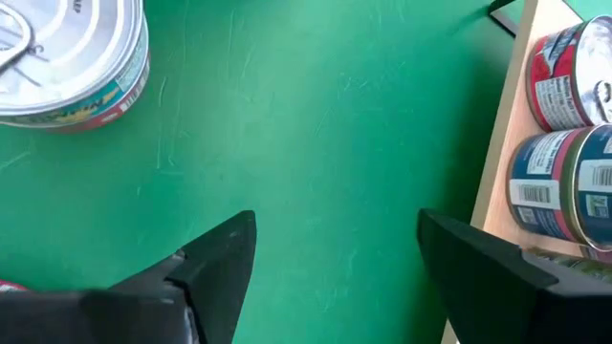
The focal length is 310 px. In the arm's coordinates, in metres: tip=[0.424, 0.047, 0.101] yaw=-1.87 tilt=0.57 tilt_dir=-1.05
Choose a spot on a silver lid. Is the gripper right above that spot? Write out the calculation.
Silver lid: pixel (86, 30)
Spot straight below the gripper: (260, 206)
Error right in the picture: about -0.082 m
Error up in the picture: about 0.070 m
Picture right, in the arm's axes = (cos(yaw), sin(yaw)) = (cos(-1.87), sin(-1.87)) = (-0.295, -0.956)
Picture up, in the arm's axes = (-sin(yaw), cos(yaw)) = (0.956, -0.295)
Move = error right * picture right + error up * picture up = -0.082 * (-0.295, -0.956) + 0.070 * (0.956, -0.295) = (0.091, 0.058) m
New position = tip + move = (0.424, 0.047) + (0.091, 0.058) = (0.515, 0.105) m
Length of the move = sqrt(0.091^2 + 0.058^2) = 0.108 m
Lined up (within 0.02 m)? 0.108 >= 0.02, so no
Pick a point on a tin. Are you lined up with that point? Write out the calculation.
Tin: pixel (568, 79)
Spot straight below the gripper: (260, 206)
Error right in the picture: about 0.197 m
Error up in the picture: about 0.087 m
Picture right, in the arm's axes = (cos(yaw), sin(yaw)) = (cos(-1.87), sin(-1.87)) = (-0.295, -0.956)
Picture up, in the arm's axes = (-sin(yaw), cos(yaw)) = (0.956, -0.295)
Move = error right * picture right + error up * picture up = 0.197 * (-0.295, -0.956) + 0.087 * (0.956, -0.295) = (0.025, -0.214) m
New position = tip + move = (0.424, 0.047) + (0.025, -0.214) = (0.449, -0.167) m
Length of the move = sqrt(0.025^2 + (-0.214)^2) = 0.215 m
Lined up (within 0.02 m)? 0.215 >= 0.02, so no
